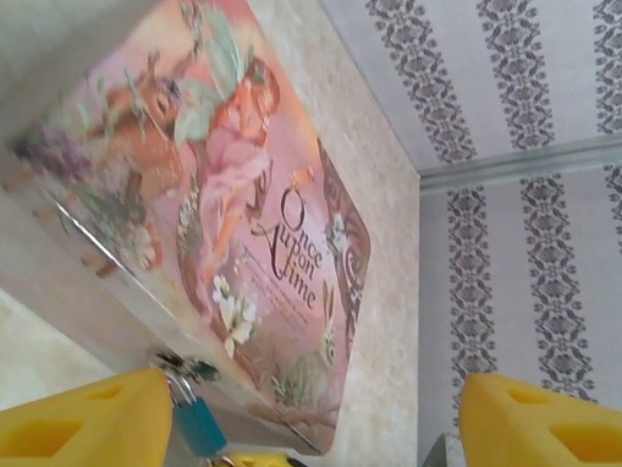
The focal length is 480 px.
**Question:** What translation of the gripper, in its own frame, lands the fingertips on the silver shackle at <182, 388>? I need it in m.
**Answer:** left by 0.060 m, then down by 0.093 m, then forward by 0.093 m

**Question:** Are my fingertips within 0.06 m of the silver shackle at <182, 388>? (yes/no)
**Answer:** no

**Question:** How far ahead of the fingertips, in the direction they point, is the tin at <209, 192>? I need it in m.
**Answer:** ~0.136 m

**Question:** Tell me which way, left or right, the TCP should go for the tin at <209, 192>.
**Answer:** left

